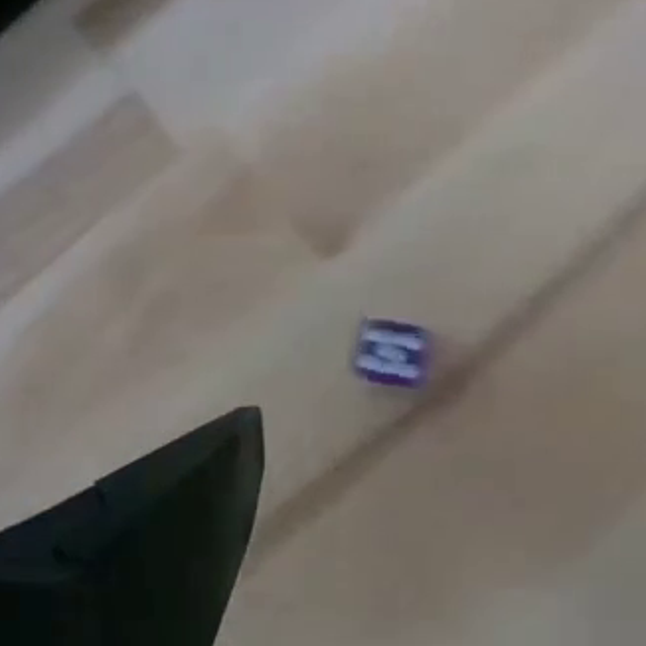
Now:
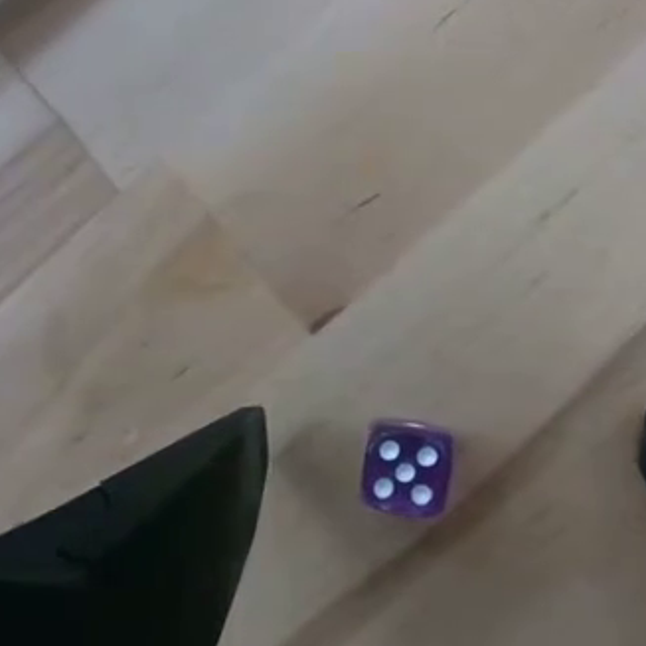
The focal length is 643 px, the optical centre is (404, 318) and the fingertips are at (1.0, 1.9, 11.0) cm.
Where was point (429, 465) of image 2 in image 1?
[415, 349]
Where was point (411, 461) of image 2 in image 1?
[399, 345]
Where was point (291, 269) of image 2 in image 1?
[309, 208]
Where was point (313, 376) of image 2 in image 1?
[324, 291]
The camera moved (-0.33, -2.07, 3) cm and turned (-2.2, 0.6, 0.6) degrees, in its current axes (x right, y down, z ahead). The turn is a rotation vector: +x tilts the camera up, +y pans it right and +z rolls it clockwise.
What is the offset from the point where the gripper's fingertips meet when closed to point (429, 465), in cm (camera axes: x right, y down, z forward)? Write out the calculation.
Same point in image 1: (415, 349)
Lens distortion: small
With the camera's turn undone = (415, 349) rotated by (2.2, -0.6, -0.6) degrees = (408, 324)
Parallax in y = 324 - 465 = -141 px
Pixels from centre = 324 - 318 = 6 px
Depth = (focal length × move down - pixels from centre × move ahead) / parallax = (643 × (-2.07) - 6 × 3) / (-141) = (-1331.01 - 18) / (-141) = -1349.01 / (-141) = 9.6 cm
Right of the camera = (x - centre x) × depth / focal length = (429 - 404) × 9.6 / 643 = 0.4 cm
Down from the camera = (y - centre y) × depth / focal length = (465 - 318) × 9.6 / 643 = 2.2 cm
From the fingertips = (right, down, depth) - fingertips = (0.4, 2.2, 9.6) - (1.0, 1.9, 11.0) = (-0.6, 0.3, -1.4) cm
Is that point where the fingertips would close? yes
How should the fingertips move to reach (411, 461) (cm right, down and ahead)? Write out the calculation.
Same point in image 1: (399, 345)
Lens distortion: small
With the camera's turn undone = (399, 345) rotated by (2.2, -0.6, -0.6) degrees = (392, 320)
Parallax in y = 320 - 461 = -141 px
Pixels from centre = 320 - 318 = 2 px
Depth = (focal length × move down - pixels from centre × move ahead) / parallax = (643 × (-2.07) - 2 × 3) / (-141) = (-1331.01 - 6) / (-141) = -1337.01 / (-141) = 9.5 cm
Right of the camera = (x - centre x) × depth / focal length = (411 - 404) × 9.5 / 643 = 0.1 cm
Down from the camera = (y - centre y) × depth / focal length = (461 - 318) × 9.5 / 643 = 2.1 cm
From the fingertips = (right, down, depth) - fingertips = (0.1, 2.1, 9.5) - (1.0, 1.9, 11.0) = (-0.9, 0.2, -1.5) cm
Is that point where the fingertips would close? yes
